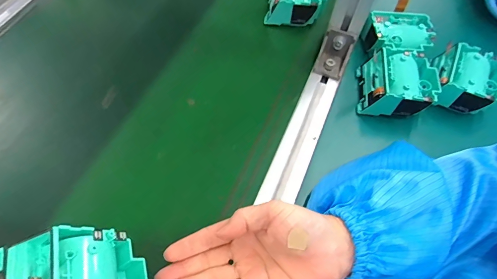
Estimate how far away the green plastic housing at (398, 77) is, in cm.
38.0
